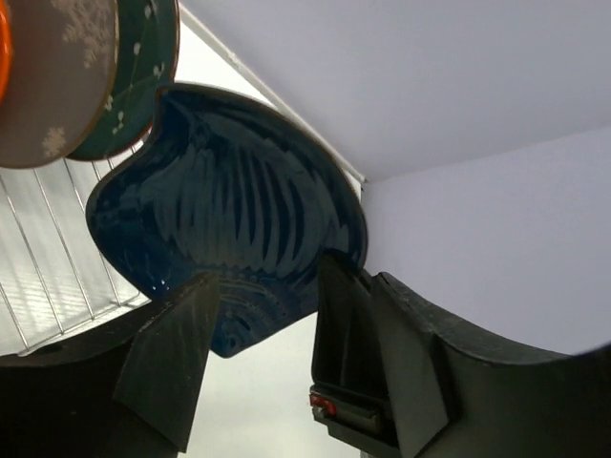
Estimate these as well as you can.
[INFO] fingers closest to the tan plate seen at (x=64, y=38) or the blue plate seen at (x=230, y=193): blue plate
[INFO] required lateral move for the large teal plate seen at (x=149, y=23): left
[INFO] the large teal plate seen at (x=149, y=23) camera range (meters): 0.28
